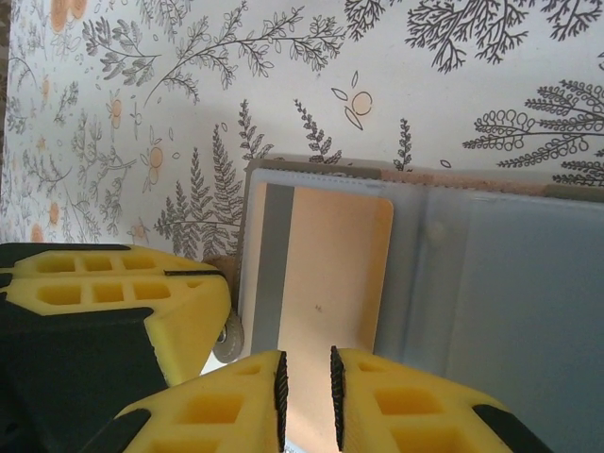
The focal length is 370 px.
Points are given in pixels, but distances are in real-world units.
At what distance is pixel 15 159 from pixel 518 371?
1.500 feet

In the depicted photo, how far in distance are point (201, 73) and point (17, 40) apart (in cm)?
31.7

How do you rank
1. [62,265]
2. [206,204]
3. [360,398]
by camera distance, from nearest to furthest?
[360,398] → [62,265] → [206,204]

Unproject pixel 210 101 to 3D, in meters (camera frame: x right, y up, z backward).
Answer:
(-0.042, 0.056, -0.164)

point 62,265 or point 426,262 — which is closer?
point 426,262

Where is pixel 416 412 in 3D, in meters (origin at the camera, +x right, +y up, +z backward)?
(0.022, -0.037, -0.072)

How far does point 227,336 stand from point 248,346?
0.011 meters

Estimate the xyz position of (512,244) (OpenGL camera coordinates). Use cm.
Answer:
(4.9, -0.4, -8.5)

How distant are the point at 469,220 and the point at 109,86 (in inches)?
9.10

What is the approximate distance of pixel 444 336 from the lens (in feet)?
0.302

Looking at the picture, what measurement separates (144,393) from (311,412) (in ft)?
0.170

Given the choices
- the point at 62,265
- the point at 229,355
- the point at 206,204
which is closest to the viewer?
the point at 62,265

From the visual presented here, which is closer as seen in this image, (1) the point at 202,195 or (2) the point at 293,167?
(2) the point at 293,167

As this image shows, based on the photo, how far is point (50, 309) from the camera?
3.70 inches

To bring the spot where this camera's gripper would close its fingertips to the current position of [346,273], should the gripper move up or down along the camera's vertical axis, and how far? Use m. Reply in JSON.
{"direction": "up", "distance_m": 0.022}

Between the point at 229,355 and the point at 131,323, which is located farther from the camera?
the point at 229,355

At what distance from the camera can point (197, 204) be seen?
17.2 cm

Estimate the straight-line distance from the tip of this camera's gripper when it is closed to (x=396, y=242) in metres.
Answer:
0.040

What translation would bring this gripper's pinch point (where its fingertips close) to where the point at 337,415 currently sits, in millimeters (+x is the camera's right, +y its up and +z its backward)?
(8, -20, -14)

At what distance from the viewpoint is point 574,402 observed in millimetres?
79

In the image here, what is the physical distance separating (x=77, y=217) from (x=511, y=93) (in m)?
0.283

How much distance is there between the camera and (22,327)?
85 millimetres

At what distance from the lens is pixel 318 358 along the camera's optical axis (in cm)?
11.6

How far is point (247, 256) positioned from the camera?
0.141m

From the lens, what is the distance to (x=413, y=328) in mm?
97

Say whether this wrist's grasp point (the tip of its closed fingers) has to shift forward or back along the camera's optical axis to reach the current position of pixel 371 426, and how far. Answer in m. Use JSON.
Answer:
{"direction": "back", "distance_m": 0.034}

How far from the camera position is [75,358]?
3.57 inches
